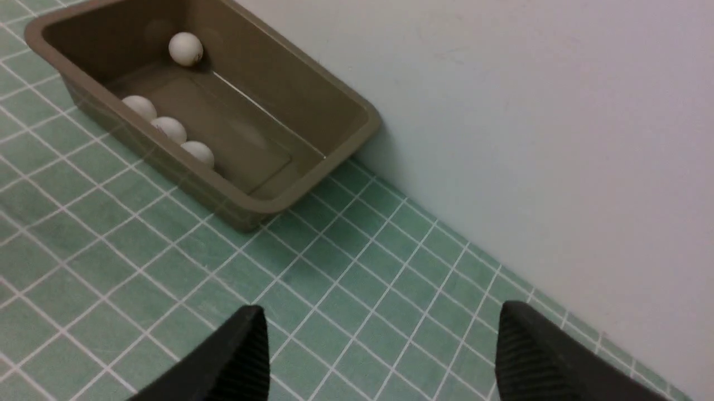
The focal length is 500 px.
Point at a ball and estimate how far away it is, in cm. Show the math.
Pixel: (184, 45)
Edges: (170, 56), (199, 41)
Size in the image = √((199 − 170)² + (56 − 41)²) = 33 px
Actual size ≈ 3.9 cm
Distance from the camera = focal length × actual size / size in the image = 500 × 3.9 / 33 = 59.1 cm
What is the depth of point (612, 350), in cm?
61.8
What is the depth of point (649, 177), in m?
0.482
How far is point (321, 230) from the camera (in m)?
0.574
